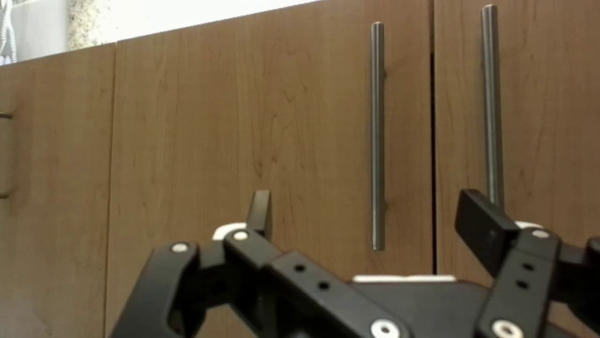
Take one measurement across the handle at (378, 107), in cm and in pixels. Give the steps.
Real size ≈ 20.8 cm
Opposite edges: (378, 22), (378, 250)
Apparent size = 250 − 22 = 228 px
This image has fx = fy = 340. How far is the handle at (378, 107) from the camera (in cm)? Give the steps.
Distance = focal length × real size / apparent size = 340 × 20.8 / 228 = 31.0 cm
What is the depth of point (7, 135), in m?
0.561
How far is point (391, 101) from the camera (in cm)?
32.4
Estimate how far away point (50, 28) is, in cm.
103.3
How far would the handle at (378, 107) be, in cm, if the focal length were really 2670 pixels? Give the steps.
Distance = focal length × real size / apparent size = 2670 × 20.8 / 228 = 243.6 cm
